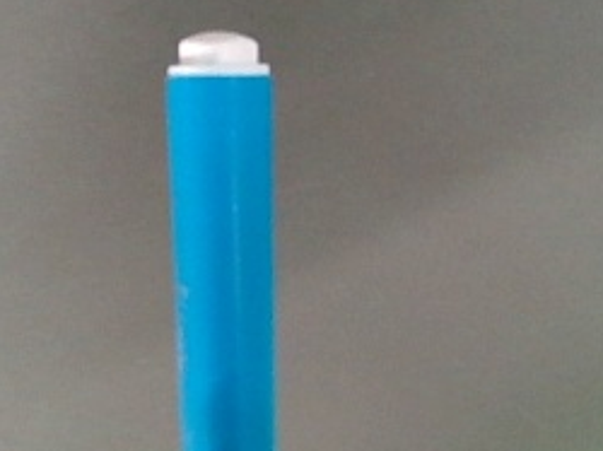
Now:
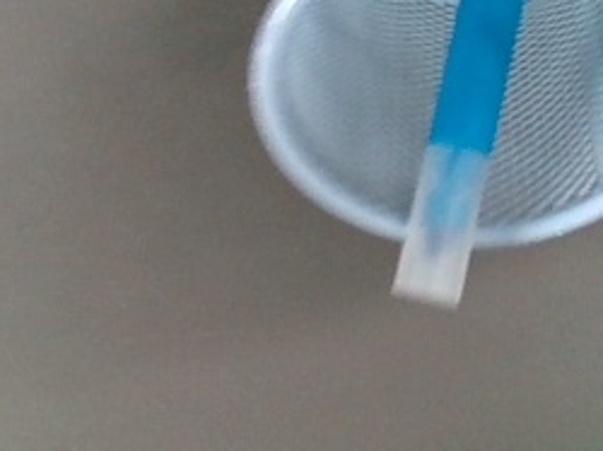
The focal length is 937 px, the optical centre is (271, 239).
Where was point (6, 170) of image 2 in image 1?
[61, 33]
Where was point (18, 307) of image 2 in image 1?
[76, 200]
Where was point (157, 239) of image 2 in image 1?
hidden
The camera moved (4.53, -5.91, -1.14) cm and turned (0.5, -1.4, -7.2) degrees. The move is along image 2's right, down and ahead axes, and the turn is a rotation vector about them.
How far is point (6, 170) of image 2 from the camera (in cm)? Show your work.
Match in image 1: (61, 33)
Lens distortion: small
Corrected for the turn = (61, 33) rotated by (-0.5, 1.4, 7.2) degrees = (112, 19)
Disparity in y = 19 - 170 = -151 px
Pixels from centre = 19 - 239 = -220 px
Depth = (focal length * move down - pixels from centre * move ahead) / disparity = (937 * (-5.91) - (-220) * (-1.14)) / (-151) = (-5537.67 - 250.8) / (-151) = -5788.47 / (-151) = 38.3 cm
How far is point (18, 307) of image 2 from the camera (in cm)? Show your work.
Match in image 1: (76, 200)
Lens distortion: small
Corrected for the turn = (76, 200) rotated by (-0.5, 1.4, 7.2) degrees = (106, 186)
Disparity in y = 186 - 307 = -121 px
Pixels from centre = 186 - 239 = -53 px
Depth = (focal length * move down - pixels from centre * move ahead) / disparity = (937 * (-5.91) - (-53) * (-1.14)) / (-121) = (-5537.67 - 60.42) / (-121) = -5598.09 / (-121) = 46.3 cm
